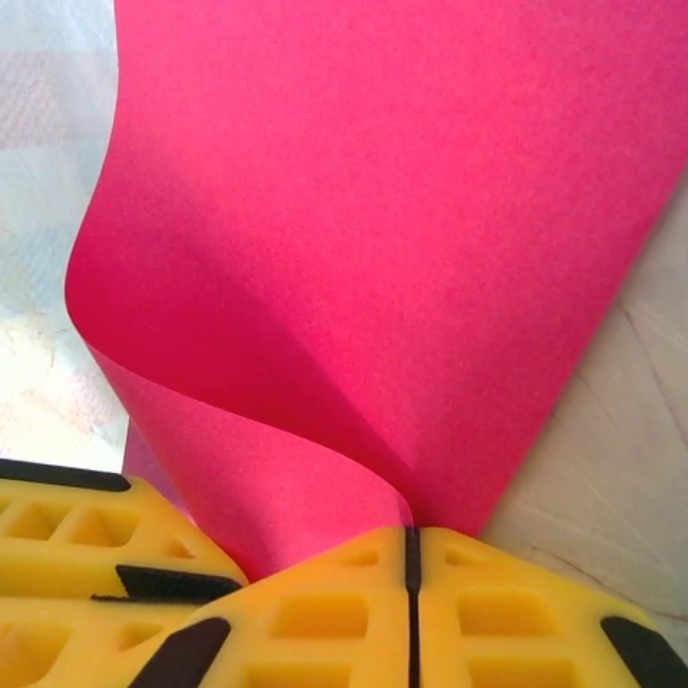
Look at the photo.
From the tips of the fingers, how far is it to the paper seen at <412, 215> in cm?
5.6 cm
